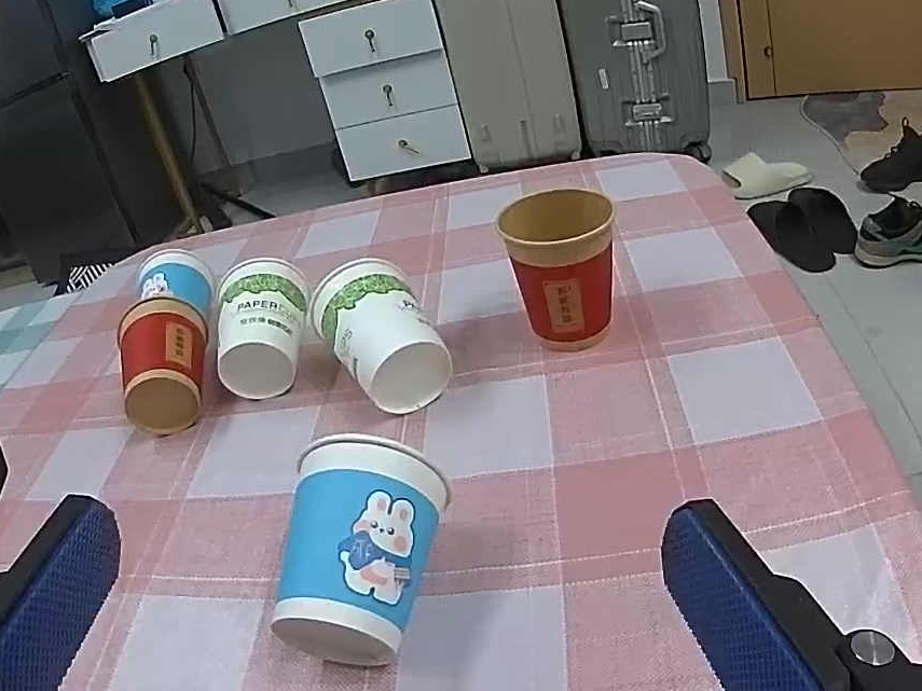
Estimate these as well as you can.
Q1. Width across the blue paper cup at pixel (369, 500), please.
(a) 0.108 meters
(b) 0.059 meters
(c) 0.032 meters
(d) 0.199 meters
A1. (b) 0.059 meters

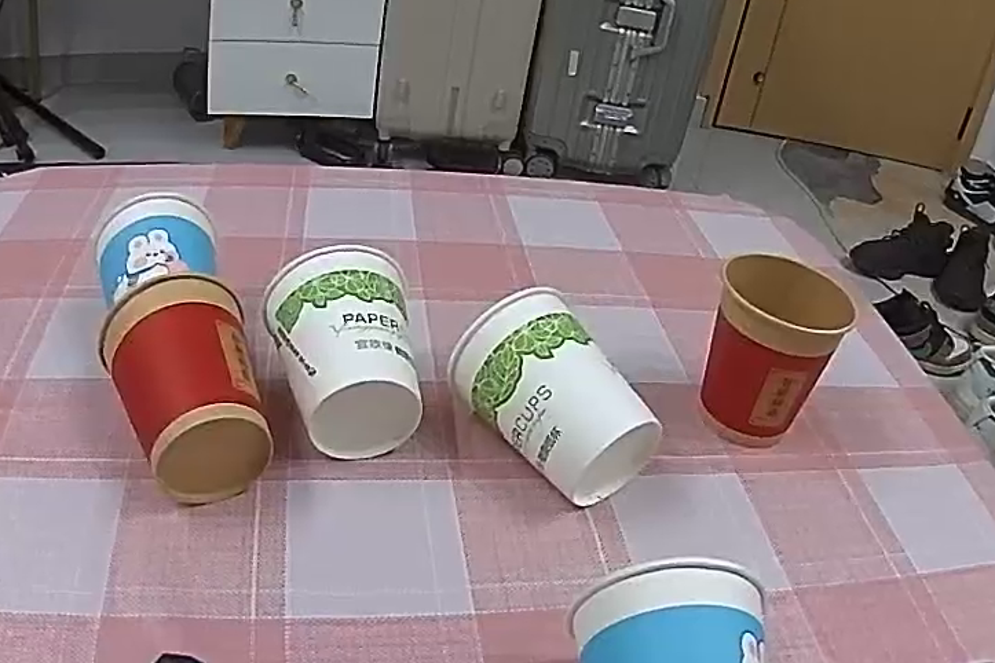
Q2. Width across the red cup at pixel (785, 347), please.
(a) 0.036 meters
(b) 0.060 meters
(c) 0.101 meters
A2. (b) 0.060 meters

